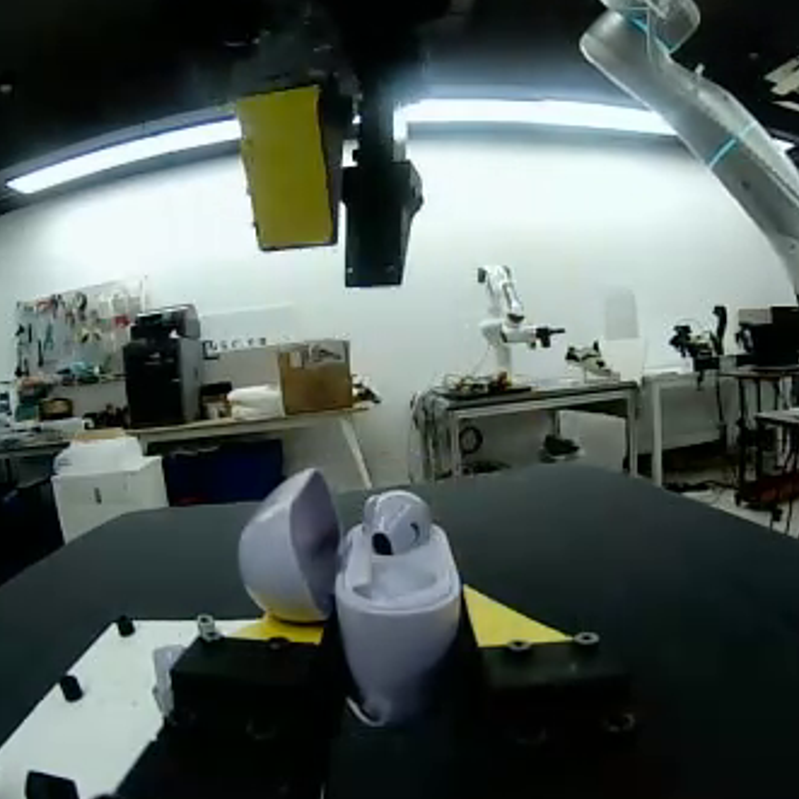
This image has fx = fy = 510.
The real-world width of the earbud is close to 1.4 cm.
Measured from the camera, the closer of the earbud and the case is the case.
